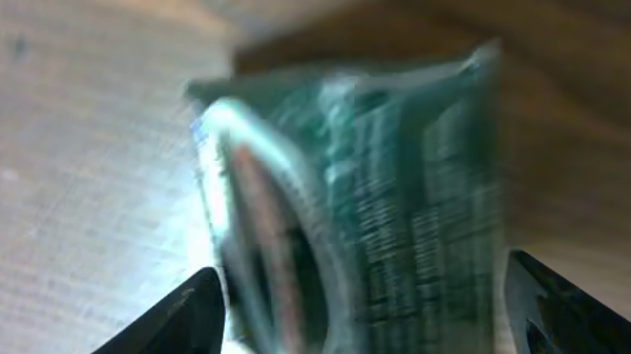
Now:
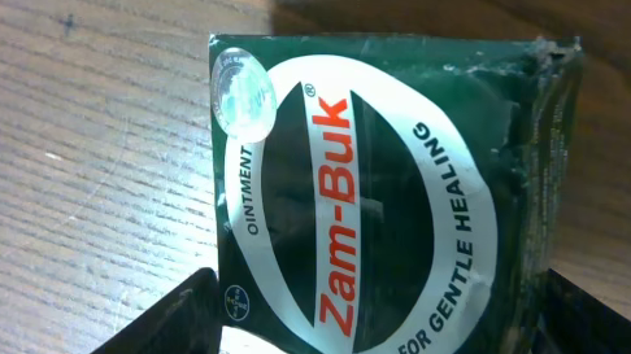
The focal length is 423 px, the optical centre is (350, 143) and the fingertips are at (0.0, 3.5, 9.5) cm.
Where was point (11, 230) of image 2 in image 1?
out of view
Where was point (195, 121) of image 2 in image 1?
[149, 135]
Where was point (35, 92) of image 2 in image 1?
out of view
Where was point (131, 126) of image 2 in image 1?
[87, 142]
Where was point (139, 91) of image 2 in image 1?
[92, 108]
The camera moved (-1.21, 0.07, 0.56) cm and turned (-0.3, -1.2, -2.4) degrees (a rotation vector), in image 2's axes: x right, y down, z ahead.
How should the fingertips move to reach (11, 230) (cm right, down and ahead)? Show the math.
In image 1: out of view, so can't triangulate
Estimated depth ≈ 11.7 cm
Right of the camera = (x - centre x) * depth / focal length = (11 - 350) * 11.7 / 423 = -9.4 cm
Down from the camera = (y - centre y) * depth / focal length = (230 - 143) * 11.7 / 423 = 2.4 cm
From the fingertips = (right, down, depth) - fingertips = (-9.4, 2.4, 11.7) - (0.0, 3.5, 9.5) = (-9.4, -1.1, 2.2) cm
Between the fingers? no
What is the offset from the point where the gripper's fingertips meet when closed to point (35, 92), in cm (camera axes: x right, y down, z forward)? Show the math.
In image 1: out of view, so can't triangulate
Estimated depth ≈ 10.8 cm
Right of the camera ≈ -8.2 cm
Down from the camera ≈ -1.3 cm
From the fingertips = (right, down, depth) - fingertips = (-8.2, -1.3, 10.8) - (0.0, 3.5, 9.5) = (-8.2, -4.8, 1.3) cm
Between the fingers? no
